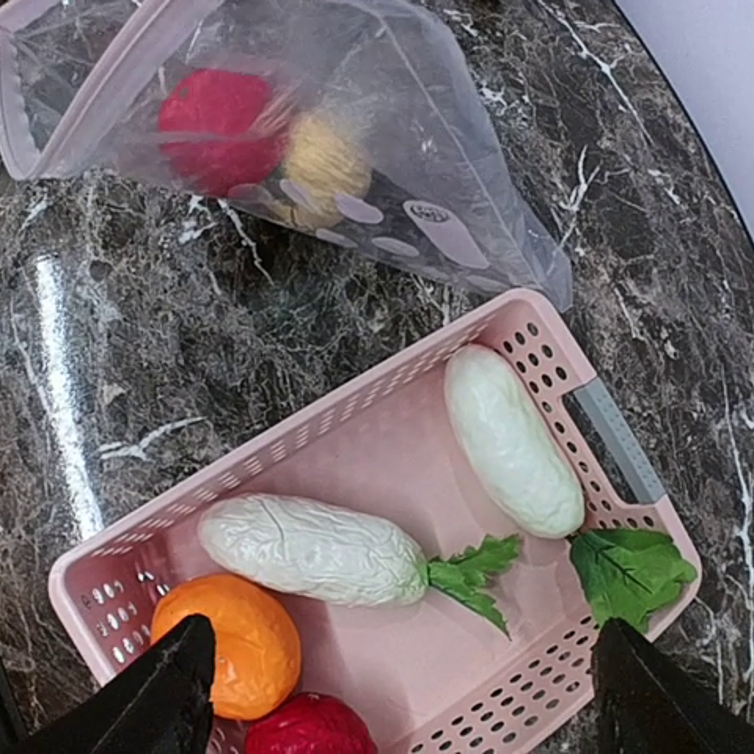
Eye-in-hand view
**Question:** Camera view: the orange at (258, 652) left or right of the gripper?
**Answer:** Left, as far as I can tell.

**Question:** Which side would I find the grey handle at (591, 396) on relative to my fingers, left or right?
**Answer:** For the grey handle at (591, 396), it's right.

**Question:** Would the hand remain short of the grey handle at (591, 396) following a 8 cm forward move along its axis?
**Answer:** yes

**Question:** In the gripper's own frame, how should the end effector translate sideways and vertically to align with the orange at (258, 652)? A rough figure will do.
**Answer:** The in-plane displacement from the gripper axis to the orange at (258, 652) amounts to 7 cm to the left and 14 cm down.

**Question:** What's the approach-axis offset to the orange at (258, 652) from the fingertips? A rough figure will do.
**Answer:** Still 9 cm.

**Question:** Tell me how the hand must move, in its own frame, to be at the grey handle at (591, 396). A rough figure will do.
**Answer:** Move the gripper 10 cm to the right, 4 cm down and 19 cm forward.

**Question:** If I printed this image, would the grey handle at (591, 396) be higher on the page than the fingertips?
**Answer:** Yes.

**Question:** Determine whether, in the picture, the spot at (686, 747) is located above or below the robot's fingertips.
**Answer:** The spot at (686, 747) appears below the robot's fingertips in the picture.

